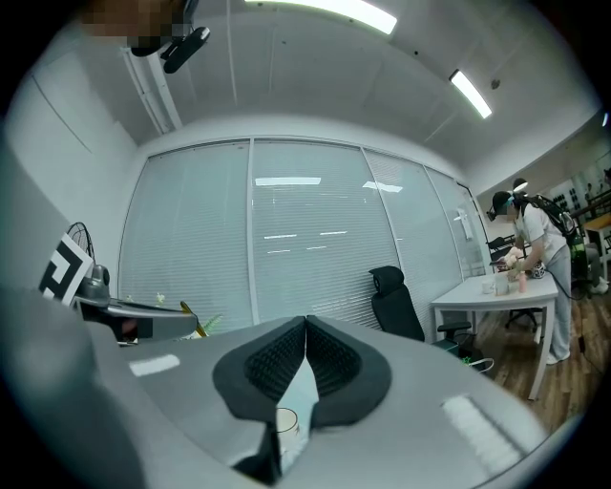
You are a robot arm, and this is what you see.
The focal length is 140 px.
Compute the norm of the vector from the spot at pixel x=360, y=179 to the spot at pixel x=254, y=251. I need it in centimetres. Around 105.2 centimetres, point to point.
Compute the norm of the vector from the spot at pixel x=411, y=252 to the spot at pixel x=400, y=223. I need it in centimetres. Around 27.3 centimetres, point to point.
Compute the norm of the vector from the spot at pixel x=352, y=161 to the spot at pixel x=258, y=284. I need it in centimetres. Around 129.7 centimetres, point to point.
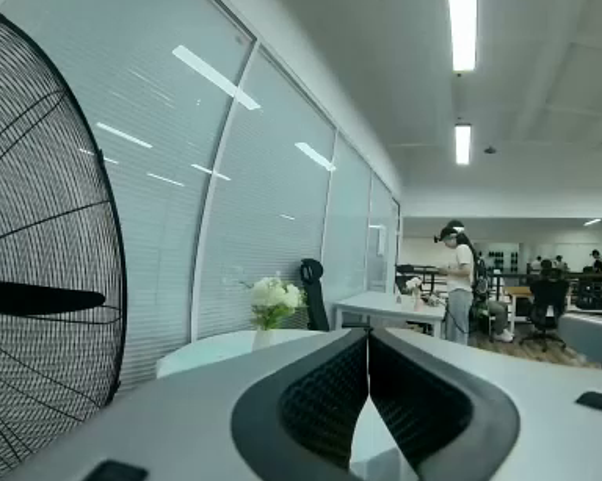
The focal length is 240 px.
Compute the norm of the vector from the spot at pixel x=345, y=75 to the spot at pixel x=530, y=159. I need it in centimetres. Around 425.6 centimetres, point to point.
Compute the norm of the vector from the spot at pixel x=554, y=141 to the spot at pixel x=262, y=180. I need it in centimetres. Around 534.8 centimetres, point to point.
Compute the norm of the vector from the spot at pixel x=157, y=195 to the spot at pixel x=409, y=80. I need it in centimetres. Around 311.4 centimetres, point to point.
